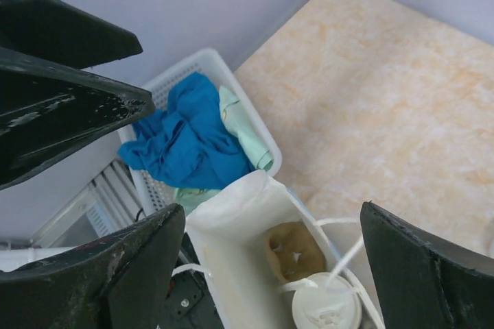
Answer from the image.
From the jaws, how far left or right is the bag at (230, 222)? 5.8cm to the left, approximately.
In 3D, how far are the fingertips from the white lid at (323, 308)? Looks like 28.6cm.
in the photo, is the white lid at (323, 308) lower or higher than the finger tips In the photo, the white lid at (323, 308) appears lower than the finger tips.
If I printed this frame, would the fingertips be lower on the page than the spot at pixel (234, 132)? Yes.
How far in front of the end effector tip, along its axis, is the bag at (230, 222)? Something like 10.5cm.
